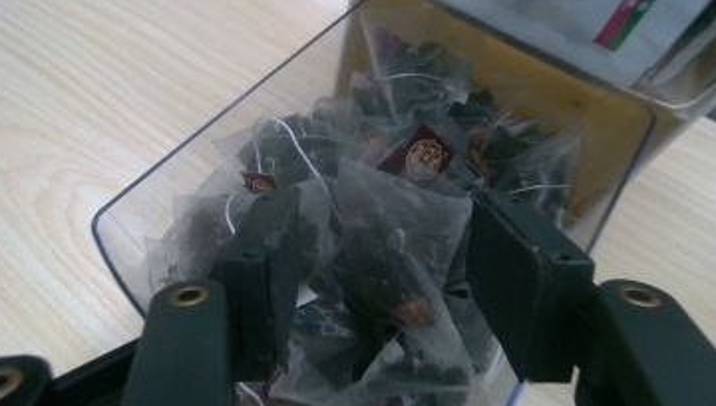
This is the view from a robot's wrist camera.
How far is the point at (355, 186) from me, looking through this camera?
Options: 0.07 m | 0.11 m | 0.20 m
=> 0.11 m
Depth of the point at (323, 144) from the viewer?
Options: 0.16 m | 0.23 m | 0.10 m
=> 0.16 m
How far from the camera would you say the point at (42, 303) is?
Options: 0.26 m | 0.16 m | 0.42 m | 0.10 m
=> 0.16 m
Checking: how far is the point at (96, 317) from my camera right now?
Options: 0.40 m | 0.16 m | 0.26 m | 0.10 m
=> 0.16 m
